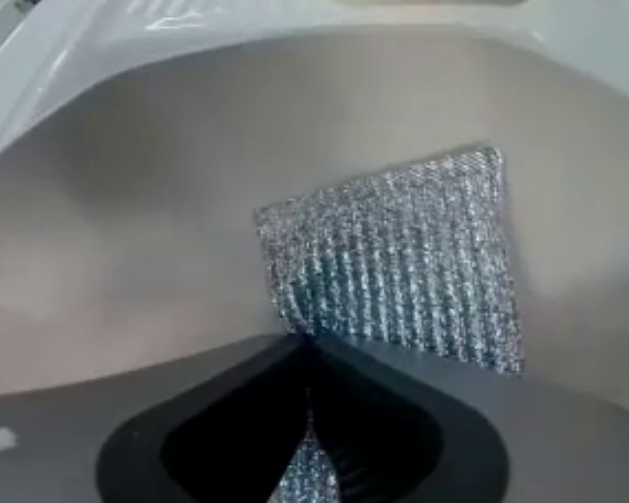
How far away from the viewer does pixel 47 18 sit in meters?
0.158

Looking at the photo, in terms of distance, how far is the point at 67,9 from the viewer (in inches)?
6.44

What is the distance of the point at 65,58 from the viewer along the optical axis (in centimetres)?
15.1

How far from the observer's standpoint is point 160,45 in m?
0.157

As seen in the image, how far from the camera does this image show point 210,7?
164 mm

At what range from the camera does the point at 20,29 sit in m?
0.152

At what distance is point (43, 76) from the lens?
5.71 inches

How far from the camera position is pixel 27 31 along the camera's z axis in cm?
15.2

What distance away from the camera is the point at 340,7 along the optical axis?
159 millimetres
